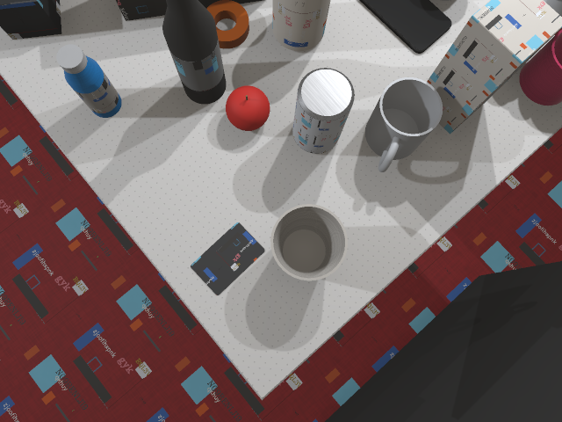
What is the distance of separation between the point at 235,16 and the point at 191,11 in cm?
19.9

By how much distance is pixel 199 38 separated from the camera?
0.521m

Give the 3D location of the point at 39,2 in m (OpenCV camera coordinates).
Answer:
(-0.314, -0.271, 0.614)

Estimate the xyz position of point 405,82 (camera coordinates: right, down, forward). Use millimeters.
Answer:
(155, -160, 590)

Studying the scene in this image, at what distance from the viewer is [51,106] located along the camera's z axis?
2.160ft

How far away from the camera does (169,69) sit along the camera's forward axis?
67.5 centimetres

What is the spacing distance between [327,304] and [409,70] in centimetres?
35.5

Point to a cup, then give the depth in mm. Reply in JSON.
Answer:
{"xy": [309, 242], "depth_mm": 623}

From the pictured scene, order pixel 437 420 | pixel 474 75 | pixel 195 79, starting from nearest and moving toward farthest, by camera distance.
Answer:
1. pixel 474 75
2. pixel 195 79
3. pixel 437 420

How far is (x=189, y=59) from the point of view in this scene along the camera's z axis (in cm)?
54.7

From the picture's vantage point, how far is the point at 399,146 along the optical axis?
23.76 inches

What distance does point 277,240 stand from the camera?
0.569 metres

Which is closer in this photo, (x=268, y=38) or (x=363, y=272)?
(x=363, y=272)

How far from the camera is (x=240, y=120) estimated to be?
0.615m

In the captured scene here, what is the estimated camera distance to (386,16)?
69.3 cm

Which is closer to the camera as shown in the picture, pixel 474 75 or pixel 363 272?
pixel 474 75

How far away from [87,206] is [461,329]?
119.3 cm

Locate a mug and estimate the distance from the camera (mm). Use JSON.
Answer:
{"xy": [405, 114], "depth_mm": 665}

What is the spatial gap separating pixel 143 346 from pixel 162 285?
195mm
